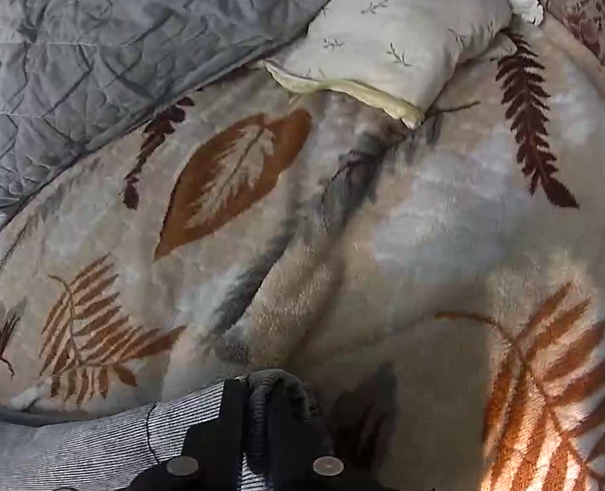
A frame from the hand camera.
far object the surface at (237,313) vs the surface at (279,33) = surface at (279,33)
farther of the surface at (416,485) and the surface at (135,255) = surface at (135,255)
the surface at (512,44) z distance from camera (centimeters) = 30.0
